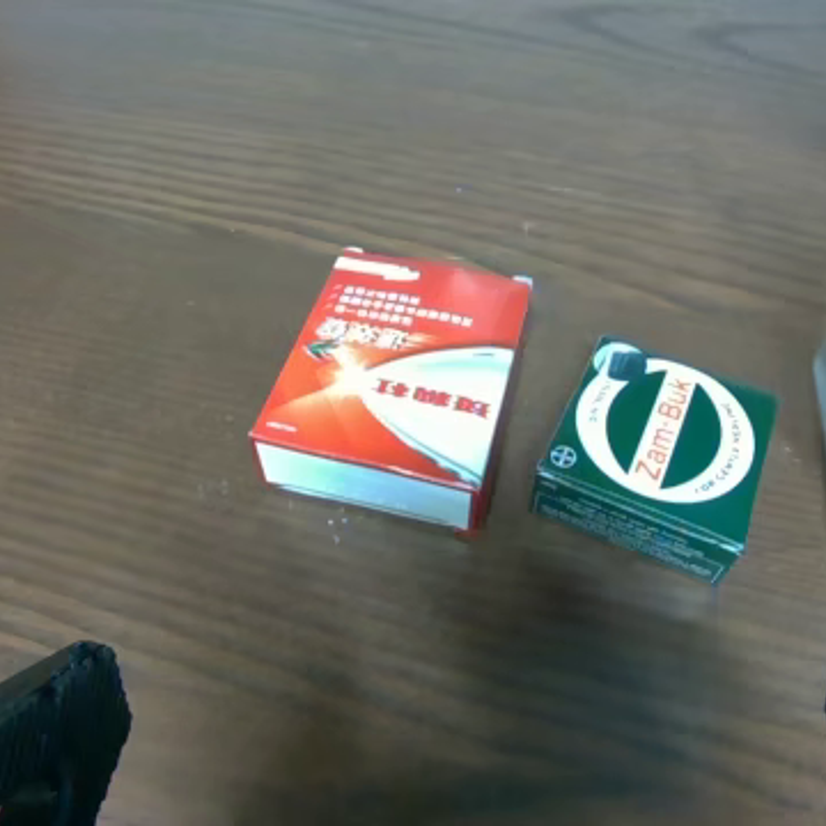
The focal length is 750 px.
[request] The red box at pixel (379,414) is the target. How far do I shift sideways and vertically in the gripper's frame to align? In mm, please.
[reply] 24 to the left and 27 down
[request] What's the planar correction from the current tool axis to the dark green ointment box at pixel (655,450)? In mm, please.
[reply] 60 to the right and 37 down
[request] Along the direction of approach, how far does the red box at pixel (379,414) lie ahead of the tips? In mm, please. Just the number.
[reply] 133
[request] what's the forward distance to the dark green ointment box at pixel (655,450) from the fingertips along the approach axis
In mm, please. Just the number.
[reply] 128
